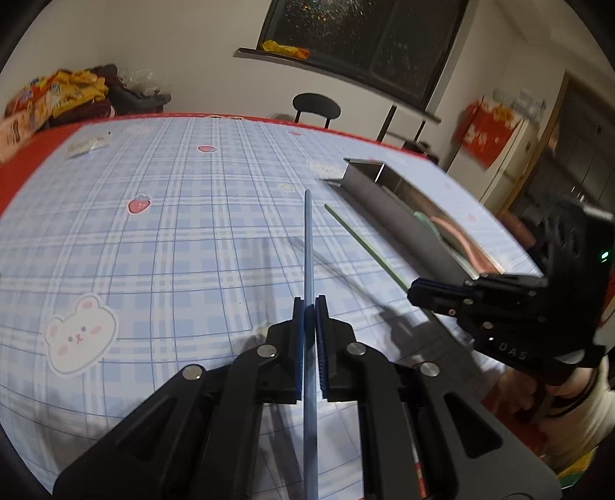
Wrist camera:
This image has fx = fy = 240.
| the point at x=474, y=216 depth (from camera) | 489 mm |
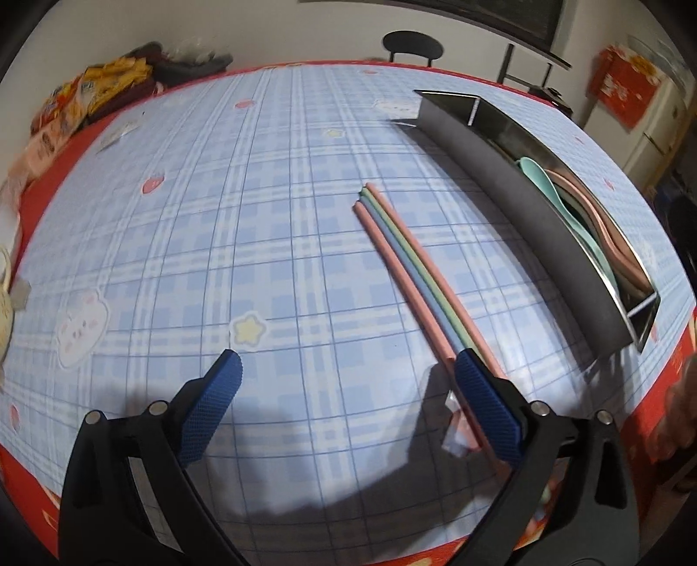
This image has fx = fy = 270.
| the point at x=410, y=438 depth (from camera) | 104 mm |
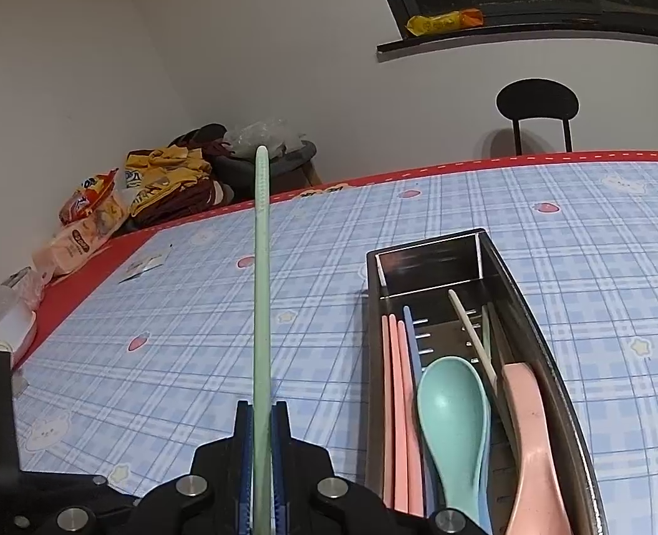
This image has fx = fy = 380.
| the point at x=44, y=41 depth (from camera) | 768 mm |
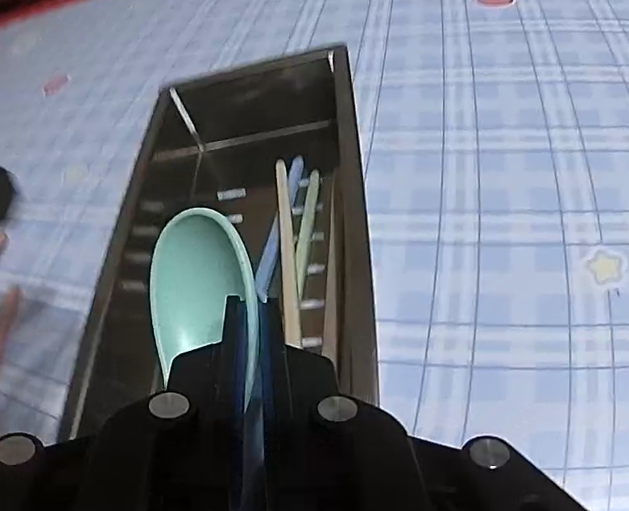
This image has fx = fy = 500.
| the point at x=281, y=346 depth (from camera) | 105 mm |
